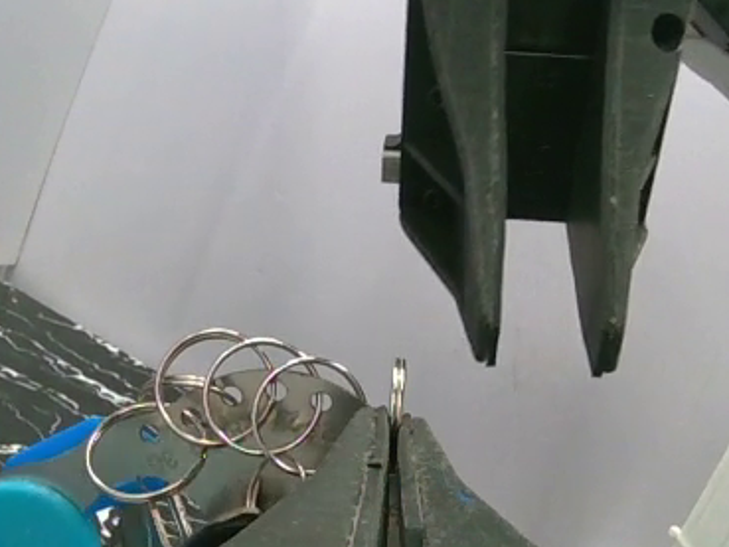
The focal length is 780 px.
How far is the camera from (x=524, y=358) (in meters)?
0.778

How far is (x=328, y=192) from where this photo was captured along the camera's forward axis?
0.833 meters

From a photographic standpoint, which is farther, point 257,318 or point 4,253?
point 4,253

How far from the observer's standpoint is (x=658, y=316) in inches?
29.10

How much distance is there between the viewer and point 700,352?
0.730 meters

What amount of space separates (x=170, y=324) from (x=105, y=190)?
0.175 metres

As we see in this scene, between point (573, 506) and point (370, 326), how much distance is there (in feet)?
0.930

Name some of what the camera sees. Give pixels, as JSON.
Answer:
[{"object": "keyring", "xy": [224, 407]}]

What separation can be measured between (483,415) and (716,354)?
0.237 metres

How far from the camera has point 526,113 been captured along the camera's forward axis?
0.723ft

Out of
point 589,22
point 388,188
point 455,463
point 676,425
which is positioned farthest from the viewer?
point 388,188

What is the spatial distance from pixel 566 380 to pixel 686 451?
0.138m

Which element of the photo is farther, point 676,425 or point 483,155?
point 676,425

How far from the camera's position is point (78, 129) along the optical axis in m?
0.929

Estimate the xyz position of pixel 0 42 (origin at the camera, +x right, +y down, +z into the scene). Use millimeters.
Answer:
(-361, -229, 804)

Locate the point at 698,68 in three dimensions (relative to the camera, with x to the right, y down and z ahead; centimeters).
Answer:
(15.0, -9.2, 34.6)

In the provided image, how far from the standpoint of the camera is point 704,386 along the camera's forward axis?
0.731 meters

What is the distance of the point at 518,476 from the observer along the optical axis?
31.53 inches
